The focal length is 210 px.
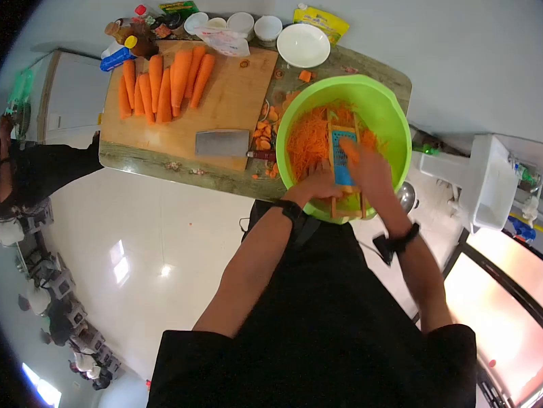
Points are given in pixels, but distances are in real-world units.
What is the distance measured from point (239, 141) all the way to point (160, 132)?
297mm

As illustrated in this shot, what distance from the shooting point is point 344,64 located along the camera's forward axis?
0.569 metres

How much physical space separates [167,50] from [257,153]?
526 millimetres

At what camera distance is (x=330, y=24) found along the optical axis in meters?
0.401

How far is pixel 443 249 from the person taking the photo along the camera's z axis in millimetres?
1804

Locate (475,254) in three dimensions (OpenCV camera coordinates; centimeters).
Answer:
(210.7, 56.7, 134.1)

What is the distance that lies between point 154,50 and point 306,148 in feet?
2.120

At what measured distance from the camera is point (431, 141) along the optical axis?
4.085ft

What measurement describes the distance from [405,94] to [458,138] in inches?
35.08

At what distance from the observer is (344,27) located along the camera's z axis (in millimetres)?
388

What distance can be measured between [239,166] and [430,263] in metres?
0.597

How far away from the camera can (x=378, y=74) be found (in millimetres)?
563

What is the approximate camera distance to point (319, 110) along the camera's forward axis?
1.948 feet

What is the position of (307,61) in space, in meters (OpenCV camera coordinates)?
(0.102, -0.451, 0.542)

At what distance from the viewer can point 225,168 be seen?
2.228 feet

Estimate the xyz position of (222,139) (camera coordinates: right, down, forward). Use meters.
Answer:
(-0.159, -0.203, 0.631)

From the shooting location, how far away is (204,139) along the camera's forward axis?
0.636 metres

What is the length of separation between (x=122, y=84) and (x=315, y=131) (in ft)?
2.406
